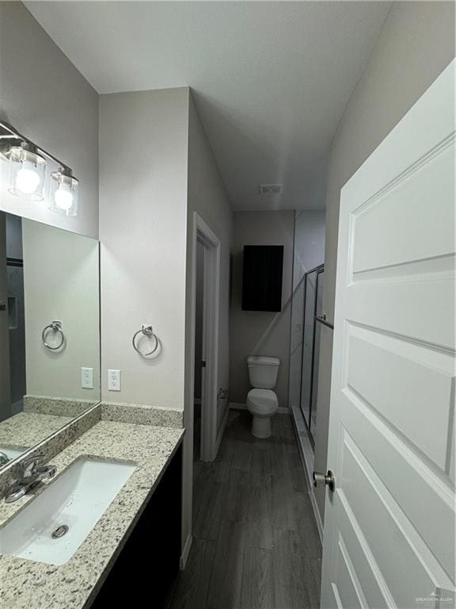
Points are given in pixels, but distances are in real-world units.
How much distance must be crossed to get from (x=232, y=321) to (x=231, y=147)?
210 cm

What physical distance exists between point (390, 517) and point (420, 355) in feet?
1.29

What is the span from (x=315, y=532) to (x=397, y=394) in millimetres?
1754

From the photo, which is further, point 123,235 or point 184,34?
point 123,235

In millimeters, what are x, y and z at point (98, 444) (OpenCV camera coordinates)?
(-621, 671, 1231)

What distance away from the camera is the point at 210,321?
2.40m

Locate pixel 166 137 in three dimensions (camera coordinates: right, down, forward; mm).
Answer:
(-324, -880, 1355)

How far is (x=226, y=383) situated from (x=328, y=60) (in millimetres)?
2893

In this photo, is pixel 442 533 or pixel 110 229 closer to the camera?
pixel 442 533

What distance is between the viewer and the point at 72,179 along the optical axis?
114cm

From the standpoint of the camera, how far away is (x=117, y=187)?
1413mm

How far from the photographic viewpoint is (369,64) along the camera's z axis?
1159 mm

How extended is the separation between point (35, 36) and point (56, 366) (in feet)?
4.55

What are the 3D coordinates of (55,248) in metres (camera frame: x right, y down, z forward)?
(-0.82, -0.26, 1.22)

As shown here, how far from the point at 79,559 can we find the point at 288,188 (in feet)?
9.48

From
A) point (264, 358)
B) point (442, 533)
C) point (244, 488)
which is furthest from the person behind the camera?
point (264, 358)

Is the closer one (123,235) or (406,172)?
(406,172)

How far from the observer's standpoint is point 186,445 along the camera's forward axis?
1.50m

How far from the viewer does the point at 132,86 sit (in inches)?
53.0

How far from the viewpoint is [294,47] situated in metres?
1.10

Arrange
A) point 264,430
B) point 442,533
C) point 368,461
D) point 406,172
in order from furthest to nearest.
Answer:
point 264,430 → point 368,461 → point 406,172 → point 442,533

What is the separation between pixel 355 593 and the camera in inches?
29.9

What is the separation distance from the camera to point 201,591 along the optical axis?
1.37 metres
